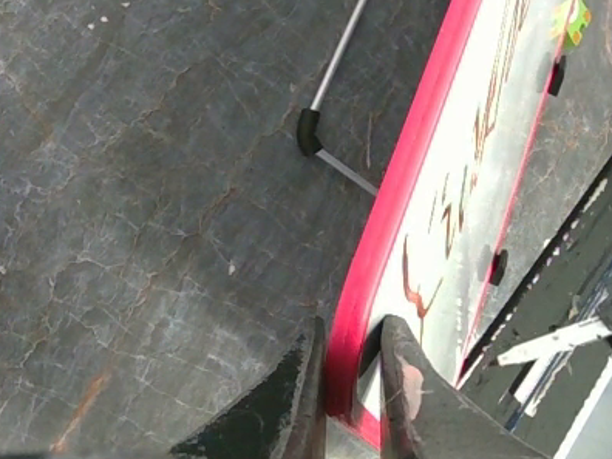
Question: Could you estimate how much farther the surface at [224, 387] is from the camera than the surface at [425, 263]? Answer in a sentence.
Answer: The surface at [224, 387] is farther by 7.0 in.

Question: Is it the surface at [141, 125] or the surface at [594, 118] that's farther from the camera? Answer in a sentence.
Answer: The surface at [594, 118] is more distant.

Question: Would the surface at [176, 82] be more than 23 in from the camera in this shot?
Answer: no

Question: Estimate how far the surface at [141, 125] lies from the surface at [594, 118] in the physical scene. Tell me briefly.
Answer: 15.2 in

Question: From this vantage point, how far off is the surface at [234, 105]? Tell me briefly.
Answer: 13.9 in, roughly.

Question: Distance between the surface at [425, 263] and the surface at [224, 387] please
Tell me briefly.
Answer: Around 8.1 in, point to point.

